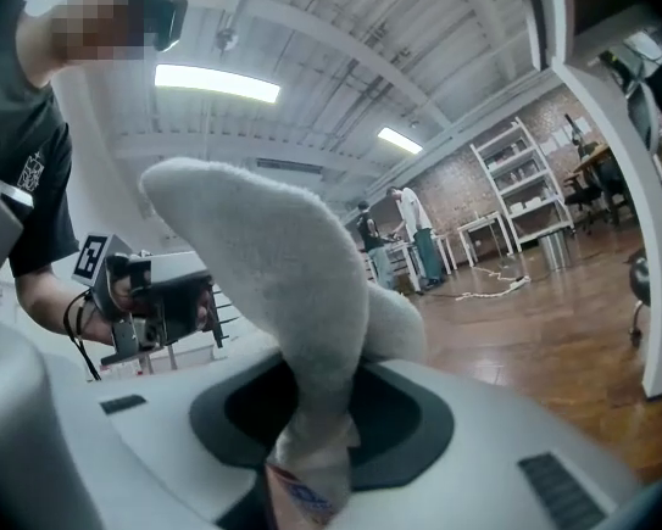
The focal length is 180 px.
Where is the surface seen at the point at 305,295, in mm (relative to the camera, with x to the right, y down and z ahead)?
(-13, 16, 94)

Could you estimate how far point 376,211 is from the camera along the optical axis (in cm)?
521.2

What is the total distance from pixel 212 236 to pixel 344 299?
0.091 meters

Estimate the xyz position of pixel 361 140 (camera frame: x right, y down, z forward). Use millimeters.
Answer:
(621, -2473, 3223)

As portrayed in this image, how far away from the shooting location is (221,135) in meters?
2.164

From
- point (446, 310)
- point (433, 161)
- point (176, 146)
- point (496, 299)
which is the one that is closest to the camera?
point (496, 299)

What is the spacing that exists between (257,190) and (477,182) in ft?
14.649

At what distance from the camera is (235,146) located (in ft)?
7.600

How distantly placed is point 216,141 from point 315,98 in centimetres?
158.6

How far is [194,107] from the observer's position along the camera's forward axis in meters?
1.544

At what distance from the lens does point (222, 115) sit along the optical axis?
184.7 cm

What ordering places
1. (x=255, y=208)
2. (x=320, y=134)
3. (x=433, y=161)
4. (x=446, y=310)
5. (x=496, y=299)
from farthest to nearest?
(x=433, y=161) > (x=320, y=134) > (x=446, y=310) > (x=496, y=299) > (x=255, y=208)

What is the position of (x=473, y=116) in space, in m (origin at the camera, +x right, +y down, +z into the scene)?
(2.760, -2.809, 2.407)

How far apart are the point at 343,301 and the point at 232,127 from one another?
321.3cm

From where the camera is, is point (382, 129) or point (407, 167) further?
point (407, 167)

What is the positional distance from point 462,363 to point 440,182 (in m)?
4.199

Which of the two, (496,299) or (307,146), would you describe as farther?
(307,146)

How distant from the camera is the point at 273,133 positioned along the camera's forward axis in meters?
2.500

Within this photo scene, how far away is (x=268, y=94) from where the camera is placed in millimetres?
1379

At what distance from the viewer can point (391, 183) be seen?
178.68 inches

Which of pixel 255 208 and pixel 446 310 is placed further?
pixel 446 310

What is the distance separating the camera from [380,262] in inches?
105.82

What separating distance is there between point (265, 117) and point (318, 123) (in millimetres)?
885
